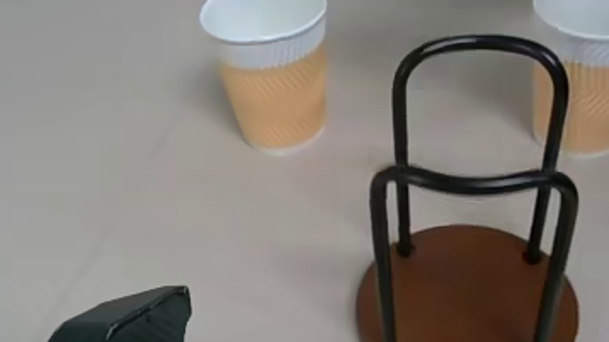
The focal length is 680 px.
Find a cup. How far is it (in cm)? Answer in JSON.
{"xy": [266, 22], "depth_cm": 41.7}
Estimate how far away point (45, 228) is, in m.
0.409
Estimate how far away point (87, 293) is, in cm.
37.2
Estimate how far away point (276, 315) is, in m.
0.346
